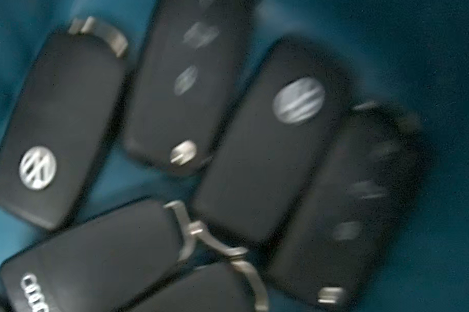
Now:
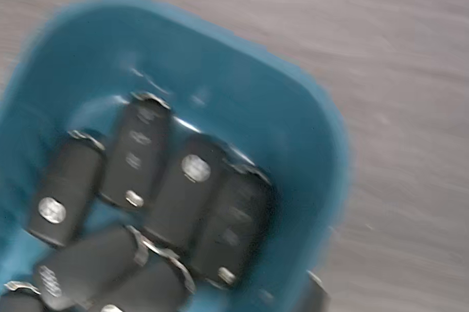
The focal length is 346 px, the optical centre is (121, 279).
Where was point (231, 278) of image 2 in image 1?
[341, 300]
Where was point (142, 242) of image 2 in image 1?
[190, 232]
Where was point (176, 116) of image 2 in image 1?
out of view
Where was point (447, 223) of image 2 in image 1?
out of view
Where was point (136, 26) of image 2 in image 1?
out of view
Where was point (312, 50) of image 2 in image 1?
out of view
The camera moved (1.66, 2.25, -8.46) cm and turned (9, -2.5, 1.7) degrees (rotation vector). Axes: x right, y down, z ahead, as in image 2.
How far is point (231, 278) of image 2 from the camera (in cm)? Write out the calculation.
In image 1: (341, 300)
Lens distortion: small
Corrected for the turn = (341, 300) rotated by (-9, 2.5, -1.7) degrees = (369, 350)
Disparity in x = 369 - 231 = 138 px
Pixels from centre = 369 - 121 = 248 px
Depth = (focal length * move right - pixels from centre * move ahead) / disparity = (346 * 1.66 - 248 * (-8.46)) / 138 = (574.36 - (-2098.08)) / 138 = 2672.44 / 138 = 19.4 cm
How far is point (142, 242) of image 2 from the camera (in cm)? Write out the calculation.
In image 1: (190, 232)
Lens distortion: small
Corrected for the turn = (190, 232) rotated by (-9, 2.5, -1.7) degrees = (205, 284)
Disparity in x = 205 - 142 = 63 px
Pixels from centre = 205 - 121 = 84 px
Depth = (focal length * move right - pixels from centre * move ahead) / disparity = (346 * 1.66 - 84 * (-8.46)) / 63 = (574.36 - (-710.64)) / 63 = 1285 / 63 = 20.4 cm
